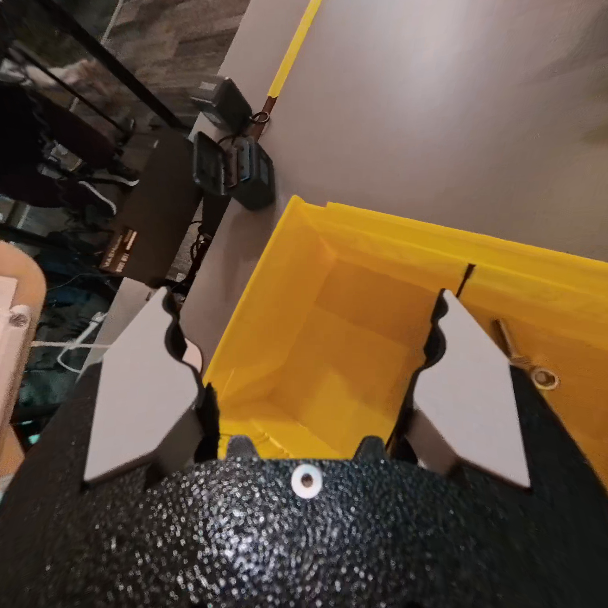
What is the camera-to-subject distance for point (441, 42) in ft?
0.974

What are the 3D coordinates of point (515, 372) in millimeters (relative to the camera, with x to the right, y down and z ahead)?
(65, 21, 79)

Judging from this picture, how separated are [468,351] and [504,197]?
0.233m

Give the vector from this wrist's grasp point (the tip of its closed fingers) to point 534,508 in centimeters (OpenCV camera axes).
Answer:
(4.5, 5.5, -10.2)

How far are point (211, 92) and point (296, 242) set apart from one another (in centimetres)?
31.2

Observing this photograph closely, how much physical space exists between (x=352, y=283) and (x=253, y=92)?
0.386 metres

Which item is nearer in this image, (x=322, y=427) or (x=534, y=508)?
(x=534, y=508)

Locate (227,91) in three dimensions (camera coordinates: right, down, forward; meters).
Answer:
(-0.111, -0.308, 0.370)

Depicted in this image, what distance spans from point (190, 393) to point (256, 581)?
4.4 cm

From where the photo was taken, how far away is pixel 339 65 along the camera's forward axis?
14.02 inches

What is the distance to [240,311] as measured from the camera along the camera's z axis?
215mm

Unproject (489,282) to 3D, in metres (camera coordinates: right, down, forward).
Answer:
(0.131, -0.015, 0.181)

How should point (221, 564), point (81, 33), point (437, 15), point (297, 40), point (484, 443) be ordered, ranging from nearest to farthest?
point (221, 564) < point (484, 443) < point (437, 15) < point (297, 40) < point (81, 33)

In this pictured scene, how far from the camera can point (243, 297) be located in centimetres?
21.3

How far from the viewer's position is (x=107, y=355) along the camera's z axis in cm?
8.3

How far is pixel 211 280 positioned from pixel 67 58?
406.2 centimetres

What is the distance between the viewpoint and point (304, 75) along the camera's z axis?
0.382m

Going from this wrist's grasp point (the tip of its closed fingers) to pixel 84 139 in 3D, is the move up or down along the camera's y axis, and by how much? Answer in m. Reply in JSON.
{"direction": "up", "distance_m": 0.910}

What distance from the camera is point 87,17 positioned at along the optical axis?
8.910 feet

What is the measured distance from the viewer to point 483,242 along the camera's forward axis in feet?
0.485

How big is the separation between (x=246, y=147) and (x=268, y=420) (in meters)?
0.326

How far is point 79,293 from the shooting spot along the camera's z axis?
5.572 feet

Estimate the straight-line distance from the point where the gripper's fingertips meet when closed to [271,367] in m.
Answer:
0.155

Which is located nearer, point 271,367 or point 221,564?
point 221,564

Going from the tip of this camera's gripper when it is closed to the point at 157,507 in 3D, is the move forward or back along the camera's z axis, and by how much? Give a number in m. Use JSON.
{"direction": "back", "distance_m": 0.106}

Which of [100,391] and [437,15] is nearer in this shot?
[100,391]

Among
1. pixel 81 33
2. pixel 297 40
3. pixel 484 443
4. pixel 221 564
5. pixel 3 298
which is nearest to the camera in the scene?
pixel 221 564
